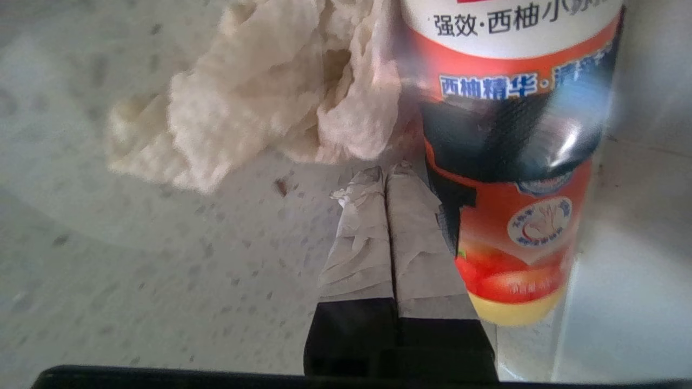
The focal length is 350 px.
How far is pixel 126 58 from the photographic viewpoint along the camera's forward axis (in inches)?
2.85

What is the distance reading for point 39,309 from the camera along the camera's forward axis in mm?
81

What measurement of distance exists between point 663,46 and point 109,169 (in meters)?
0.160

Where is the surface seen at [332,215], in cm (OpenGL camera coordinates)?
(-0.5, -0.5, -12.5)

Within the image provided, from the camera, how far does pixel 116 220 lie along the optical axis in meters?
0.083

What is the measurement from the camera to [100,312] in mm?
89

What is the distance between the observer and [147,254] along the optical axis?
3.57 inches

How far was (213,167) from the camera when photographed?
0.256ft

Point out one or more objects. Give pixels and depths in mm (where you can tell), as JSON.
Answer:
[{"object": "red dish-soap bottle", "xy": [514, 162]}, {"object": "crumpled beige cloth", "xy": [270, 92], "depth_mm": 81}]

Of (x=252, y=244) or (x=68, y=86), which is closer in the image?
(x=68, y=86)

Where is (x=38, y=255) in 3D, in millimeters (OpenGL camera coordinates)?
(-68, -12, -77)

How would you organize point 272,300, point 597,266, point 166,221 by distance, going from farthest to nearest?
point 597,266, point 272,300, point 166,221

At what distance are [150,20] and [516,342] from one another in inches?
11.94

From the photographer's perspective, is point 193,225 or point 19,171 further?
point 193,225

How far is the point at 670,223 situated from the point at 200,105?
0.176 meters

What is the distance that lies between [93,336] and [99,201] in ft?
0.124

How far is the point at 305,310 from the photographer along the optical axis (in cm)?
13.6

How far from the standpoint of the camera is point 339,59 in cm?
8.9
